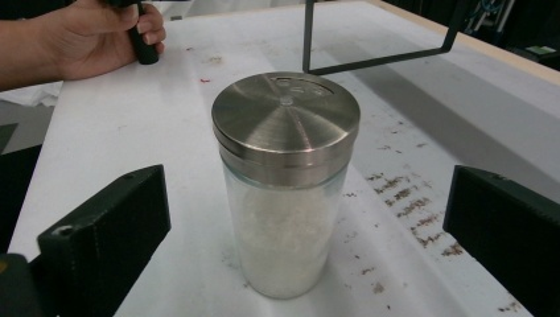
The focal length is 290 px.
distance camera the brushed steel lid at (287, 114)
about 3.6 in
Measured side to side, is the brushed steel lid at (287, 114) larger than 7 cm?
no
